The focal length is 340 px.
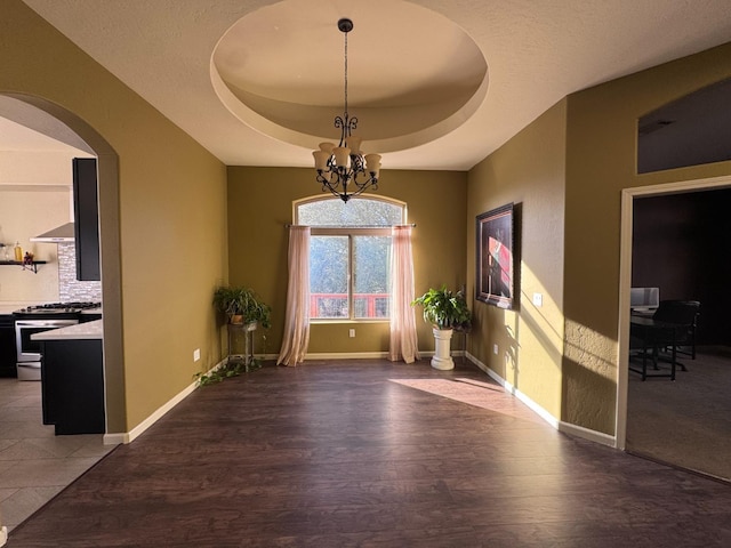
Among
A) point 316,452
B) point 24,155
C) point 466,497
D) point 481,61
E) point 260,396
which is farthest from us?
point 24,155

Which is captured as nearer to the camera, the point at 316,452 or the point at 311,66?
the point at 316,452

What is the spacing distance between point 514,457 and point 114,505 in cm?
272

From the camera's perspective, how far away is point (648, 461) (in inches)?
98.3

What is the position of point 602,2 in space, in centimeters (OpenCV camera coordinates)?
(130, -149, 184)

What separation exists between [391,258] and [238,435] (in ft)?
10.4

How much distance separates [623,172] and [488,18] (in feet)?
5.32

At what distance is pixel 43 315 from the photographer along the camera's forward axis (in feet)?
13.4

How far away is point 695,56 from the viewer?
2.32 metres

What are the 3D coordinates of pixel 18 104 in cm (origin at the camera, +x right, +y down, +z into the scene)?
(-243, -119, 236)

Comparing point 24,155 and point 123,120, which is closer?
point 123,120

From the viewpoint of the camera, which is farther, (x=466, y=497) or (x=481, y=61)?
(x=481, y=61)

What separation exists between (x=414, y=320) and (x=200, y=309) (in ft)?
9.57

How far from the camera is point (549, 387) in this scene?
3.12 meters

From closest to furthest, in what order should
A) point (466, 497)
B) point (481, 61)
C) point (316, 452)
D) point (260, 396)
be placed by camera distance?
point (466, 497), point (316, 452), point (481, 61), point (260, 396)

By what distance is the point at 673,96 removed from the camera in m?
2.42

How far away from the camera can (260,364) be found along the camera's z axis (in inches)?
189

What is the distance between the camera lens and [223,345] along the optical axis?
4.80m

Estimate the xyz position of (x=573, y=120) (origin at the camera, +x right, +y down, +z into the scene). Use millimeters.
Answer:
(1764, -1300, 2840)

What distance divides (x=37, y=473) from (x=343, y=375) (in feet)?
9.45

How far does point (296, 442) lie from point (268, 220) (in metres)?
3.25

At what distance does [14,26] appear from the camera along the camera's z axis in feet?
5.91

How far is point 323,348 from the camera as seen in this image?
516 centimetres
